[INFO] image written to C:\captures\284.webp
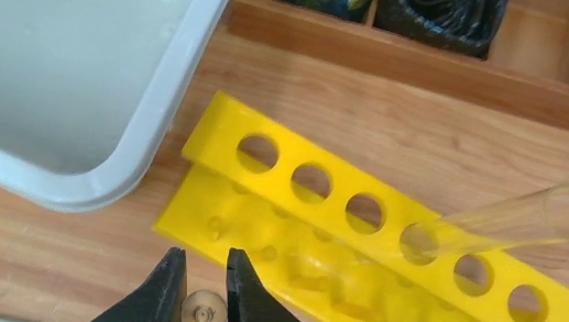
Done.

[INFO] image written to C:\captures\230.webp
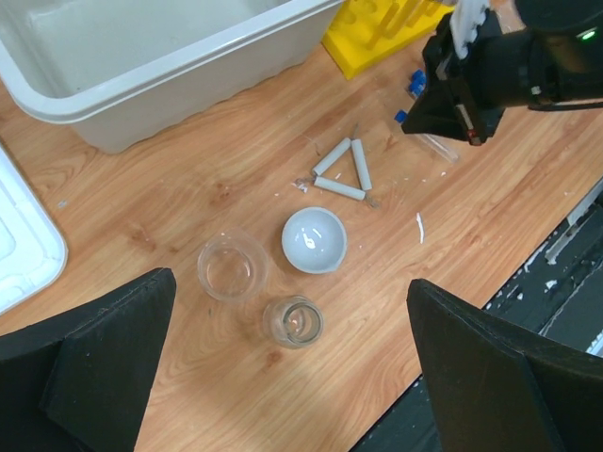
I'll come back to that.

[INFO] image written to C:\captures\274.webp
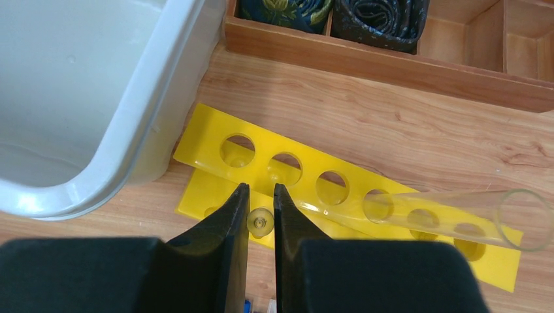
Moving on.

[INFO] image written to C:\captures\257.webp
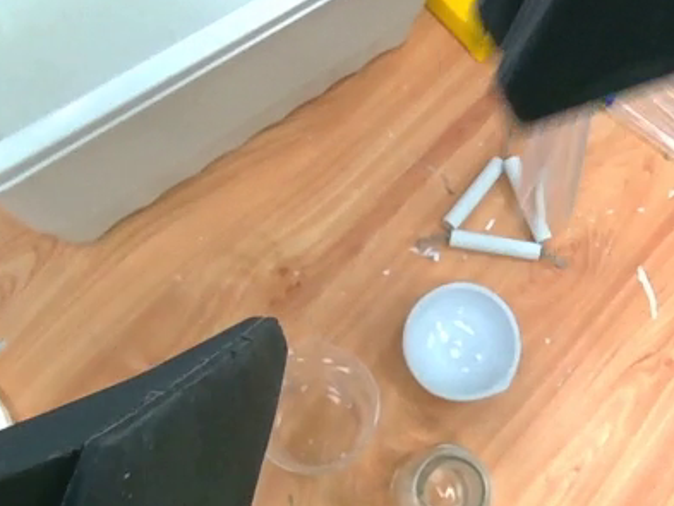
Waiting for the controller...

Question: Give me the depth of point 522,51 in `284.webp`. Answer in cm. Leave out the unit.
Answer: 39.3

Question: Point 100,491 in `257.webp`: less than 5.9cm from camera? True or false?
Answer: False.

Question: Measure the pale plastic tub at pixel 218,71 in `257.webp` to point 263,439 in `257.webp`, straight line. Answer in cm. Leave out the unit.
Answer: 22.9

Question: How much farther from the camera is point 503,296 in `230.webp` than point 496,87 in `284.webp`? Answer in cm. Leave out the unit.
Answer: 10.5

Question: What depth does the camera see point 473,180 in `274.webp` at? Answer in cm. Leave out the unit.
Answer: 28.4

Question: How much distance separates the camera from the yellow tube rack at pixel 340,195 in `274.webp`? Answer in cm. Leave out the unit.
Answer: 18.9

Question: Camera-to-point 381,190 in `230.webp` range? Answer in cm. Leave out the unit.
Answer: 44.6

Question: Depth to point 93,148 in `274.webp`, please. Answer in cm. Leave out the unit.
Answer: 24.9

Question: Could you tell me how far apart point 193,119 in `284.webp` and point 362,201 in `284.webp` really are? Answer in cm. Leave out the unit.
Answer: 13.5

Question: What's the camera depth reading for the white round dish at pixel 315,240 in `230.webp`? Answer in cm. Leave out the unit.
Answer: 40.2

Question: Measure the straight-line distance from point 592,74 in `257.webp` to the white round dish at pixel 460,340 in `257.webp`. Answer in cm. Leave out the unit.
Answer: 30.4

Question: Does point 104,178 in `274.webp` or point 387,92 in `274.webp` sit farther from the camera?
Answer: point 387,92 in `274.webp`

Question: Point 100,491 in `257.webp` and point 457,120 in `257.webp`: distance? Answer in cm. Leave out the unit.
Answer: 40.6

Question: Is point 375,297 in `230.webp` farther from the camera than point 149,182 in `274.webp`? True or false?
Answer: True.

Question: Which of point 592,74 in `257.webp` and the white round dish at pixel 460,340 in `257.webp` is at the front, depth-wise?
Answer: point 592,74 in `257.webp`

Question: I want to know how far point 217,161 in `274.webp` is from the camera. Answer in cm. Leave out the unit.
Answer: 17.6

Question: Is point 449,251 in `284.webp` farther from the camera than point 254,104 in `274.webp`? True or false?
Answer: False.

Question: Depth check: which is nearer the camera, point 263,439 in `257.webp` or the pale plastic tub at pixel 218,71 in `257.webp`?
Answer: point 263,439 in `257.webp`

